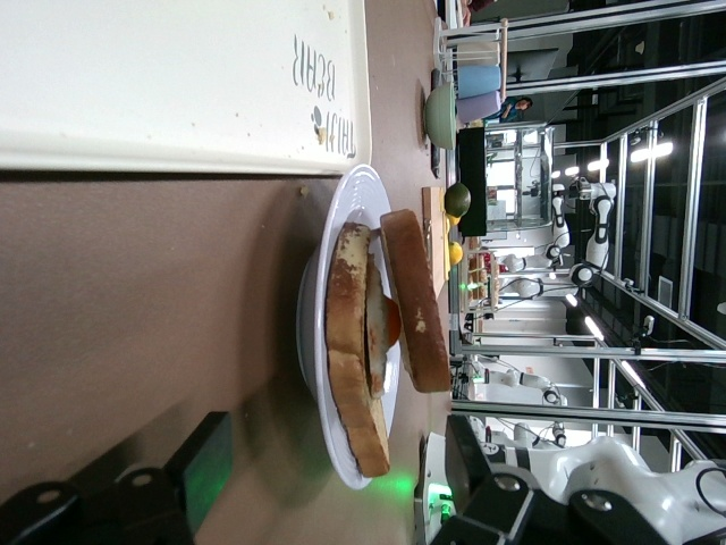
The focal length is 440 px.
**Is pixel <368, 38> less than 20 cm out from the lens?
A) No B) Yes**
A

**Has pixel <186, 475> got more than 25 cm of space between it and the camera?
A) No B) Yes**
A

**Distance from camera to pixel <33, 244>: does it exceed 15 cm?
A) No B) Yes**
A

**Which one's nearer, pixel <176, 25> or pixel <574, 82>?
A) pixel <574, 82> B) pixel <176, 25>**
B

